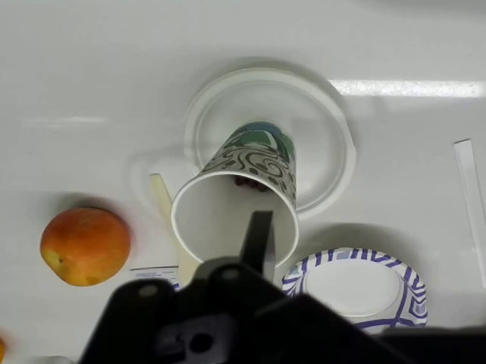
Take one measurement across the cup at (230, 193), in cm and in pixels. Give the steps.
Actual size ~ 7.9 cm
Endpoints: (177, 193), (295, 193)
Size in the image = 295 - 177 = 118 px
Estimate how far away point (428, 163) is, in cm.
40.9
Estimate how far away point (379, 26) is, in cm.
35.2
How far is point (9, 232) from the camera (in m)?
0.494
